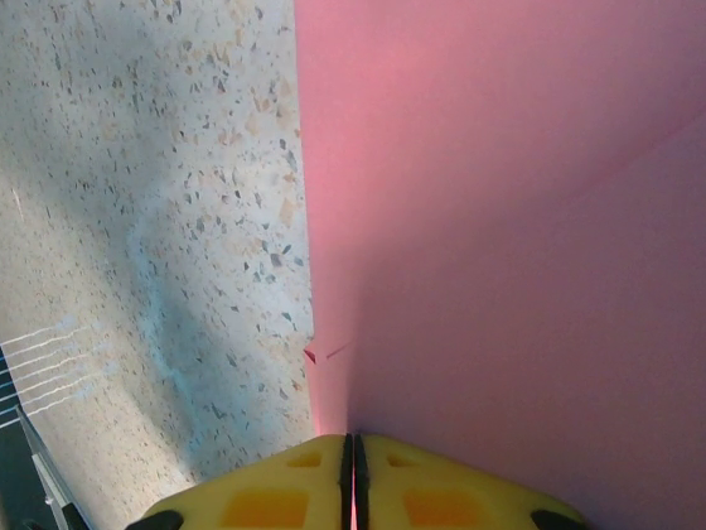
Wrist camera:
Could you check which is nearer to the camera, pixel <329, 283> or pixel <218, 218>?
It's pixel <329, 283>.
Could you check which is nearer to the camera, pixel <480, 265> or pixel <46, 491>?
It's pixel <480, 265>.
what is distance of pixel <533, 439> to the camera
Approximately 65 mm.
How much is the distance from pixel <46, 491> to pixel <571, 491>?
About 819 mm.
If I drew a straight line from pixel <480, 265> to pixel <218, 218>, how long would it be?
About 65 mm.
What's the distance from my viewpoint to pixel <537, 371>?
Its depth is about 62 mm.
